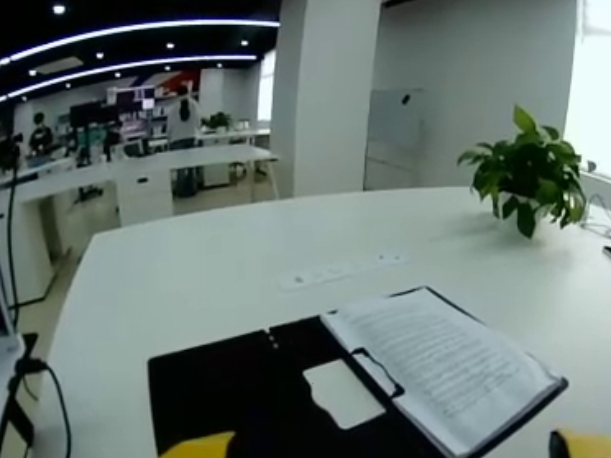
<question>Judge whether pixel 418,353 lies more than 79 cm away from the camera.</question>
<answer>Nope.</answer>
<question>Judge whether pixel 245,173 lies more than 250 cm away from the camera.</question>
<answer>Yep.</answer>
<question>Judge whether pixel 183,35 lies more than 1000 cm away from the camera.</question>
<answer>Nope.</answer>
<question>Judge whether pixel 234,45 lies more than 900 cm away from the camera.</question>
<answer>Nope.</answer>
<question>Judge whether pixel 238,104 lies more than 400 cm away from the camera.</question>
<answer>Yep.</answer>
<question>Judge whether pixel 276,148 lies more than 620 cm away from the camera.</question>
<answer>Nope.</answer>
